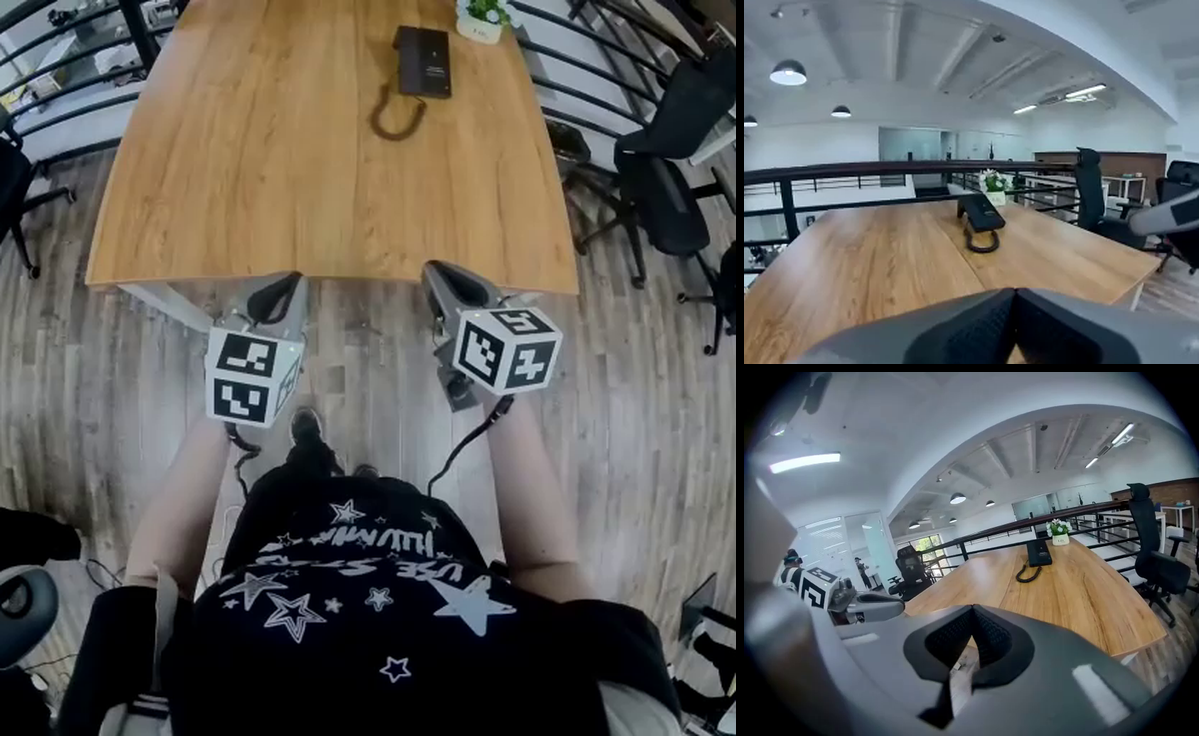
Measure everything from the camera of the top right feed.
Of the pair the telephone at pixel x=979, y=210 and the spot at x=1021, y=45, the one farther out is the spot at x=1021, y=45.
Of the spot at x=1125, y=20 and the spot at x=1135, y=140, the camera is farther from the spot at x=1135, y=140.
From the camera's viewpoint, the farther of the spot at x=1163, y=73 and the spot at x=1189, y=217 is the spot at x=1163, y=73.
